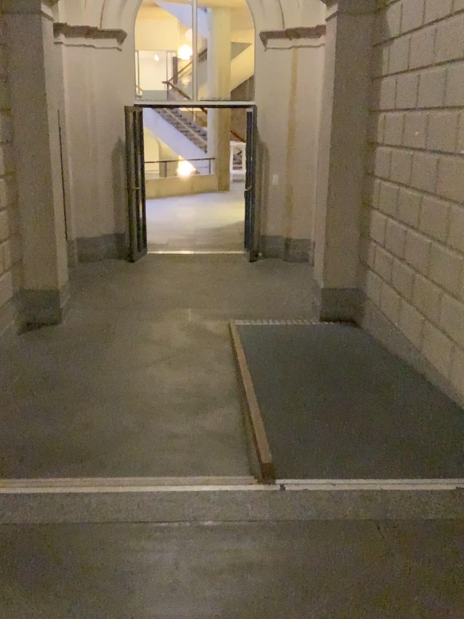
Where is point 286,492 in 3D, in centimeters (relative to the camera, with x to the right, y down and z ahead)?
(24, 80, 330)

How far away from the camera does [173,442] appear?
4.69 m

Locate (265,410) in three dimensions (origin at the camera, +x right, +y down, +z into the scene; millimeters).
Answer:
(195, 591, 4403)

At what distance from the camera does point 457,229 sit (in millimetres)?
4647

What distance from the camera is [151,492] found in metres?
3.26

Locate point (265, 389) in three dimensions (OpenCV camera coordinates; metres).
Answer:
(0.21, 0.52, 4.87)

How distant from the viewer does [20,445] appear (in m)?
4.59

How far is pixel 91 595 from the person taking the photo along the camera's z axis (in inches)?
100

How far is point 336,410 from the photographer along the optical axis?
4491mm

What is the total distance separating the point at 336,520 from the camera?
3.08 meters

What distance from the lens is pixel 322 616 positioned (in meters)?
2.46

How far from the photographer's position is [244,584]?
8.62 ft
